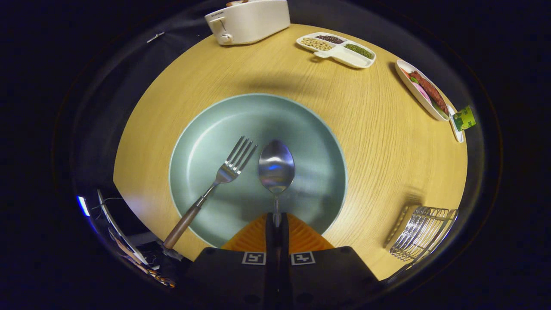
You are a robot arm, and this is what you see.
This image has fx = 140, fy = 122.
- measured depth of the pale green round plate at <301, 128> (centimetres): 15.9
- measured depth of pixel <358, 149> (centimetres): 16.4
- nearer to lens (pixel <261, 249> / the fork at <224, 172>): pixel <261, 249>
